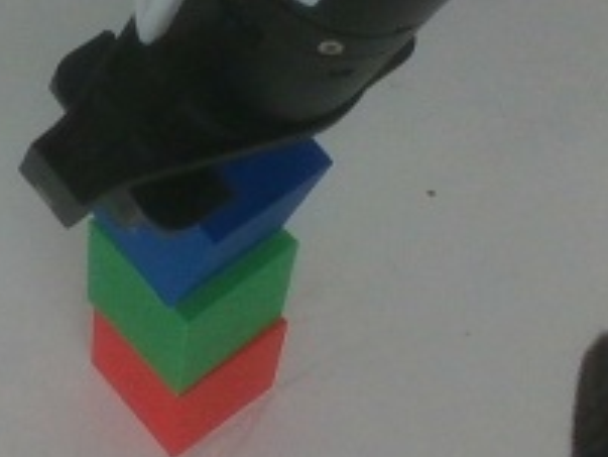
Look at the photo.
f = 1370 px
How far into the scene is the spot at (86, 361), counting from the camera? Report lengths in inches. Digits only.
21.1

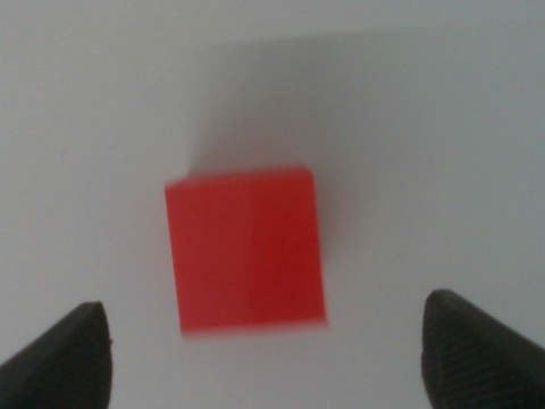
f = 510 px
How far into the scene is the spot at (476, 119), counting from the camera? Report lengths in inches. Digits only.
8.5

